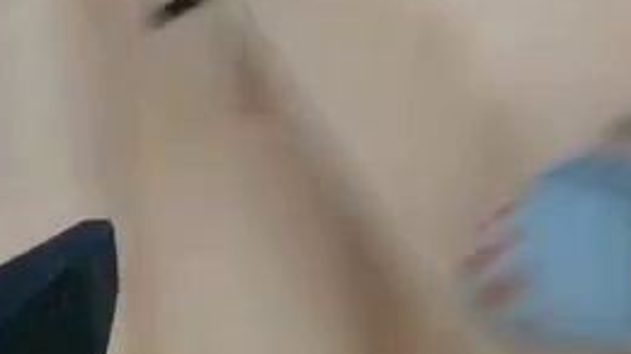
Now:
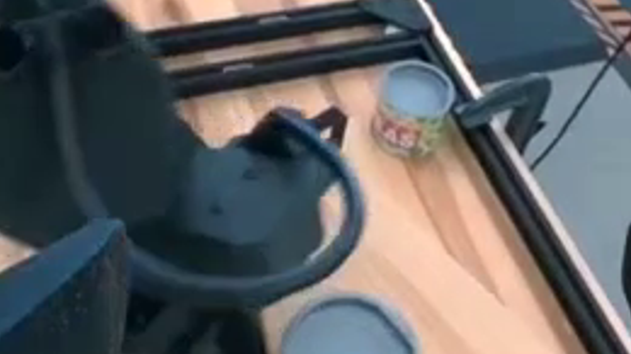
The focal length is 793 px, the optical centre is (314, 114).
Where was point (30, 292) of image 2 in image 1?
on the gripper
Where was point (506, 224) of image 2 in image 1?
out of view
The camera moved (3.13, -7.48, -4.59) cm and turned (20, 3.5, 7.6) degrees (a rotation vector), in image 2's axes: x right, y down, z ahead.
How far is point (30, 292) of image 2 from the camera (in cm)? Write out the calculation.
Same point in image 1: it moves with the camera, so can't triangulate
Depth by eye: about 8.1 cm
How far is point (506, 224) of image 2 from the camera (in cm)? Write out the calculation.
Same point in image 1: out of view, so can't triangulate
Depth by eye: about 65.9 cm
